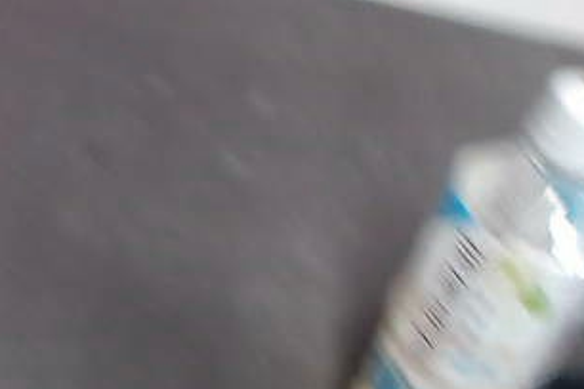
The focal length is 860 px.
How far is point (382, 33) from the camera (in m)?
0.682
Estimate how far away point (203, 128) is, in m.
0.529
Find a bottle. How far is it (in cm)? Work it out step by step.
Location: (521, 250)
Edge pixels: (411, 259), (568, 335)
Apparent size = √((568 - 411)² + (335 - 259)²) = 174 px
Physical size ≈ 6.0 cm
Depth = focal length · physical size / apparent size = 860 · 6.0 / 174 = 29.7 cm
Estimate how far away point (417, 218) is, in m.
0.533
